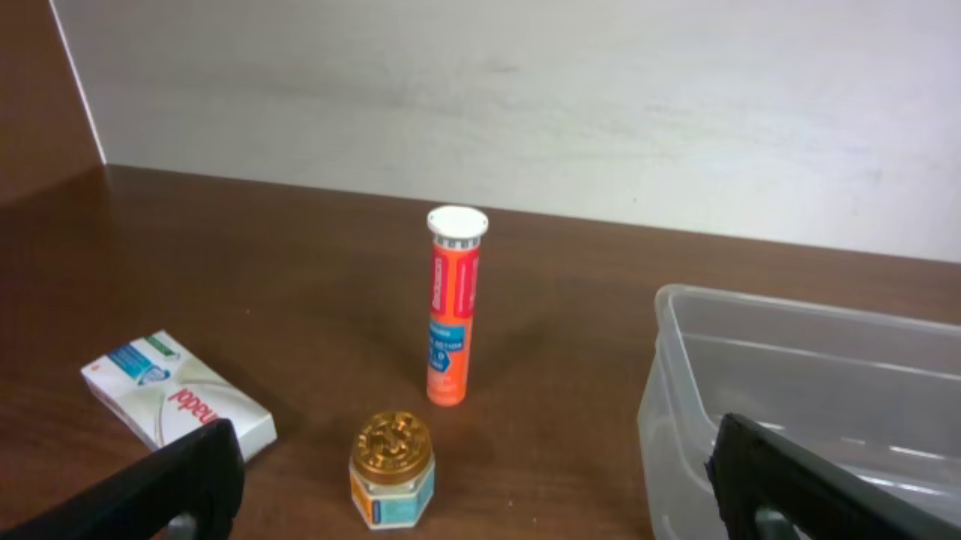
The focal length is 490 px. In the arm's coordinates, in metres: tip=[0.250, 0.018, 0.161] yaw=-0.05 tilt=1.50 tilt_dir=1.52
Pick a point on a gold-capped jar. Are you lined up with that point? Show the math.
Gold-capped jar: pixel (392, 455)
Where the gripper would land if lowered straight down: below the picture
Gap right in the picture ≈ -0.033 m
Gap up in the picture ≈ 0.092 m
Picture right, in the arm's axes = (cos(yaw), sin(yaw)) = (cos(-0.05), sin(-0.05)) = (0.999, -0.050)
Picture up, in the arm's axes = (-sin(yaw), cos(yaw)) = (0.050, 0.999)
Move = gap right × picture right + gap up × picture up = -0.033 × (0.999, -0.050) + 0.092 × (0.050, 0.999) = (-0.028, 0.094) m
Goal = tip + move = (0.250, 0.018) + (-0.028, 0.094) = (0.222, 0.112) m
Length of the move = √((-0.028)² + 0.094²) = 0.098 m
Lined up (within 0.02 m)? 0.098 ≥ 0.02, so no
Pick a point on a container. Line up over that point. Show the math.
Container: pixel (843, 375)
Where the gripper would land if lowered straight down: below the picture
Gap right in the picture ≈ 0.250 m
Gap up in the picture ≈ 0.177 m
Picture right, in the arm's axes = (cos(yaw), sin(yaw)) = (cos(-0.05), sin(-0.05)) = (0.999, -0.050)
Picture up, in the arm's axes = (-sin(yaw), cos(yaw)) = (0.050, 0.999)
Move = gap right × picture right + gap up × picture up = 0.250 × (0.999, -0.050) + 0.177 × (0.050, 0.999) = (0.259, 0.164) m
Goal = tip + move = (0.250, 0.018) + (0.259, 0.164) = (0.509, 0.182) m
Length of the move = √(0.259² + 0.164²) = 0.307 m
Lined up before the move (within 0.02 m)? 0.307 ≥ 0.02, so no
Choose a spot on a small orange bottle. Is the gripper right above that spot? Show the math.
Small orange bottle: pixel (455, 222)
Where the gripper would land if lowered straight down: below the picture
Gap right in the picture ≈ -0.012 m
Gap up in the picture ≈ 0.188 m
Picture right, in the arm's axes = (cos(yaw), sin(yaw)) = (cos(-0.05), sin(-0.05)) = (0.999, -0.050)
Picture up, in the arm's axes = (-sin(yaw), cos(yaw)) = (0.050, 0.999)
Move = gap right × picture right + gap up × picture up = -0.012 × (0.999, -0.050) + 0.188 × (0.050, 0.999) = (-0.003, 0.188) m
Goal = tip + move = (0.250, 0.018) + (-0.003, 0.188) = (0.247, 0.206) m
Length of the move = √((-0.003)² + 0.188²) = 0.188 m
Lined up (within 0.02 m)? 0.188 ≥ 0.02, so no
